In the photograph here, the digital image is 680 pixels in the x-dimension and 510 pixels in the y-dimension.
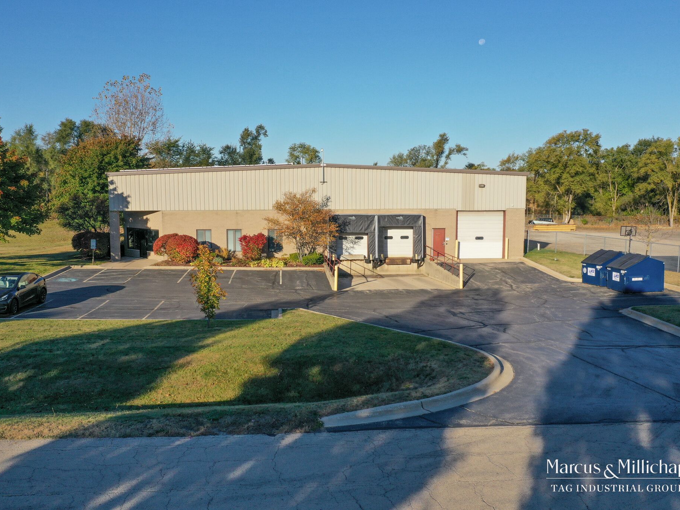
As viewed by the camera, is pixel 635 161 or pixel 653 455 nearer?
pixel 653 455

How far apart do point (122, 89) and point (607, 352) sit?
188 ft

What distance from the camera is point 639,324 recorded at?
683 inches

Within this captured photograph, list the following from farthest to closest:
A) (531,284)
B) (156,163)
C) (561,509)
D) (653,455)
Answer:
(156,163) > (531,284) > (653,455) > (561,509)

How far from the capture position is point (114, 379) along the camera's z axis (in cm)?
1094

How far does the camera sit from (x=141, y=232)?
33.4 m

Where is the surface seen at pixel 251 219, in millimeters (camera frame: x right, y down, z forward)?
(-5843, -2331, 31661)

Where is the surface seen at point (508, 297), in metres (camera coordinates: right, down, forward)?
(7.82, 1.98, 22.80)

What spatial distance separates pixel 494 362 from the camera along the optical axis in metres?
11.9

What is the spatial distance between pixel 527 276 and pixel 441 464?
23070mm

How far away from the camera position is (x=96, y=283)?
2443 centimetres

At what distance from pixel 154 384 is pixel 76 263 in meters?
23.1

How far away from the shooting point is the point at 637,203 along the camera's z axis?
238 feet

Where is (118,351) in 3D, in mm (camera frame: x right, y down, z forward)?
(-5690, 2467, 12273)

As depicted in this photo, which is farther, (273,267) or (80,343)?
(273,267)

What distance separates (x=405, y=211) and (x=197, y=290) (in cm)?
1983

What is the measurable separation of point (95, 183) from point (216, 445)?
37388 mm

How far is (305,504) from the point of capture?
5.69 m

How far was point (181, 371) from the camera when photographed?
11.3 meters

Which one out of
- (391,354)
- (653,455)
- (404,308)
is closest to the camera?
(653,455)

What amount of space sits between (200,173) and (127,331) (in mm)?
18643

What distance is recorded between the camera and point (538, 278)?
2723cm

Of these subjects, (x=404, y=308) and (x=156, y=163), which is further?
(x=156, y=163)
